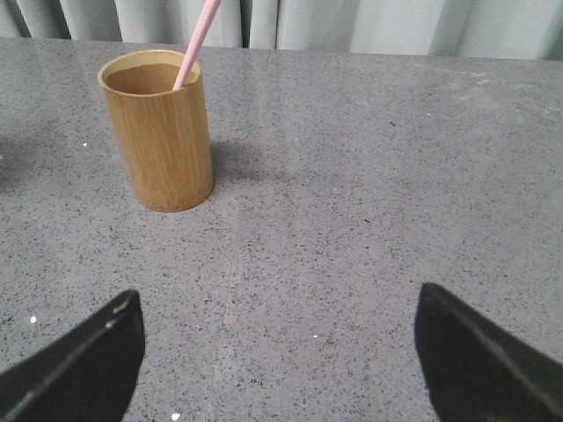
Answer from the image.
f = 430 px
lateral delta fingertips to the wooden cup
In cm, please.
9.9 cm to the left
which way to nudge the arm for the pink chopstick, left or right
Left
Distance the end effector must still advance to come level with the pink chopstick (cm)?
22.3 cm
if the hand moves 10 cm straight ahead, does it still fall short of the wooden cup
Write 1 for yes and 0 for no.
1
